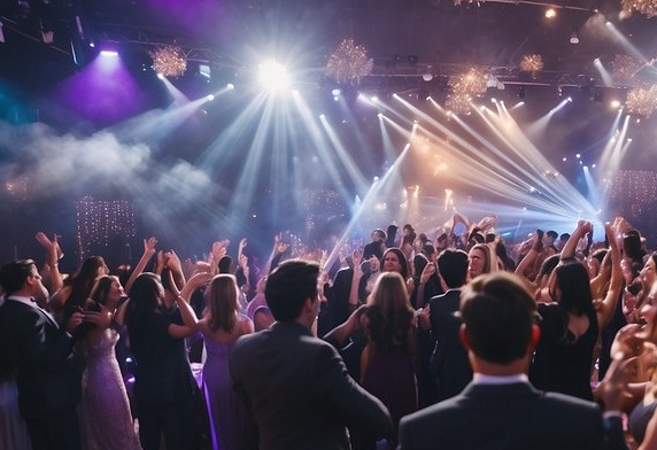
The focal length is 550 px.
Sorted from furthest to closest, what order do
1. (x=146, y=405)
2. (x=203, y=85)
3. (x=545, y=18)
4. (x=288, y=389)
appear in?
1. (x=203, y=85)
2. (x=545, y=18)
3. (x=146, y=405)
4. (x=288, y=389)

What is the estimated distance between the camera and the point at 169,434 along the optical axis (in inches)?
180

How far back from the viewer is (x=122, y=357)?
257 inches

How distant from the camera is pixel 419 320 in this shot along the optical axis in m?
4.28

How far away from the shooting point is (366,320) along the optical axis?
3860 millimetres

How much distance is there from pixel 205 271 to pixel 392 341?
8.30 feet

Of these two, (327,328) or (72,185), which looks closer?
(327,328)

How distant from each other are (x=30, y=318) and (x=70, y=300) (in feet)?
1.72

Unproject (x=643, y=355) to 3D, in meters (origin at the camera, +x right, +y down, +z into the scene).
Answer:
(1.48, 0.61, 2.29)

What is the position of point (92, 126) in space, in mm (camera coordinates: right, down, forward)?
(-4147, -1634, 11223)

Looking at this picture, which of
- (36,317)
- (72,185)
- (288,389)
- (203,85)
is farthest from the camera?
(203,85)

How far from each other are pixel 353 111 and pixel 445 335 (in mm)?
12037

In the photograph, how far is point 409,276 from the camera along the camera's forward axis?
5.76 meters

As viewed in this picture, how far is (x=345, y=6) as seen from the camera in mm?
8909

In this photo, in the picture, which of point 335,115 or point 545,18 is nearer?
point 545,18

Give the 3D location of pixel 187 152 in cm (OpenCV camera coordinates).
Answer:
(-308, -152, 1377)

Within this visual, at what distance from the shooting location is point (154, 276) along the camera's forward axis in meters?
4.45

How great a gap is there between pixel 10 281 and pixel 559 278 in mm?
3479

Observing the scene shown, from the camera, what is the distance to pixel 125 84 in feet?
38.8

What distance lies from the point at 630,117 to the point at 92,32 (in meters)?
12.5

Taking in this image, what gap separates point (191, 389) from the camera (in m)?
4.68

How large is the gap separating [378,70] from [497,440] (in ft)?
36.1

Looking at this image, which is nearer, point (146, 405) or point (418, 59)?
point (146, 405)
